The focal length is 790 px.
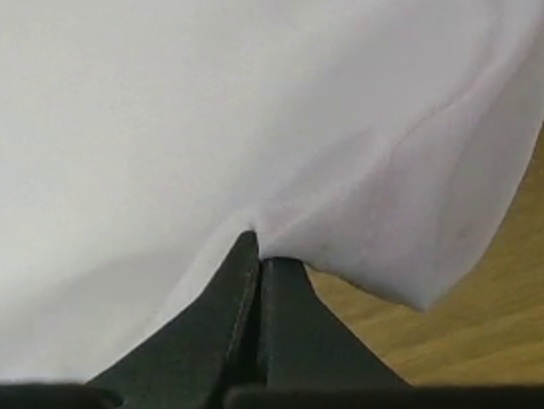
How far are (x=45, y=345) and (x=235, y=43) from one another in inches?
4.62

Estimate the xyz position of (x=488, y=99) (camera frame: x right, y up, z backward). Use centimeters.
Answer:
(4.6, 2.2, -16.5)

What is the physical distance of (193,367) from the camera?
0.088m

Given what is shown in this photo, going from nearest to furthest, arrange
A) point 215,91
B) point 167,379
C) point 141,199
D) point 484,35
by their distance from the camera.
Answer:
point 167,379 → point 484,35 → point 215,91 → point 141,199

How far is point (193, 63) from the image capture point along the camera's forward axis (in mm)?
182

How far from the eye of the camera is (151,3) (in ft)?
0.582

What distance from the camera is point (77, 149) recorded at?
20.3 centimetres

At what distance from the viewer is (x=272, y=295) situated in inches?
4.42

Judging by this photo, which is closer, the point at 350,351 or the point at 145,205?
the point at 350,351

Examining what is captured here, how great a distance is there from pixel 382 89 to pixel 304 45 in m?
0.020

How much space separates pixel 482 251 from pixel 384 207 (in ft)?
0.109

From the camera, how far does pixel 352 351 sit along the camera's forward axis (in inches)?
3.62

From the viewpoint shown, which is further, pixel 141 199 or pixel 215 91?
pixel 141 199

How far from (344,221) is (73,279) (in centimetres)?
9.9

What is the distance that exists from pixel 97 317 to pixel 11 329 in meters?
0.030

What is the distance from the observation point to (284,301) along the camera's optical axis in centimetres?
10.9

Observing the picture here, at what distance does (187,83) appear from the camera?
0.609 ft

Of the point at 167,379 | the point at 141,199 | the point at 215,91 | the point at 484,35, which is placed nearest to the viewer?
the point at 167,379

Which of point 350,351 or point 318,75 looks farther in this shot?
point 318,75

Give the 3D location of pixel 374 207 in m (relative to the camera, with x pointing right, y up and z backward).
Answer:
(0.021, 0.000, -0.163)

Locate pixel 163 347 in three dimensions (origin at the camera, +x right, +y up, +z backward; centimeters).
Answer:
(-1.3, -1.7, -9.4)

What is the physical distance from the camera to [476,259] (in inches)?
7.14

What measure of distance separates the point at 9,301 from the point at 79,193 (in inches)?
1.89
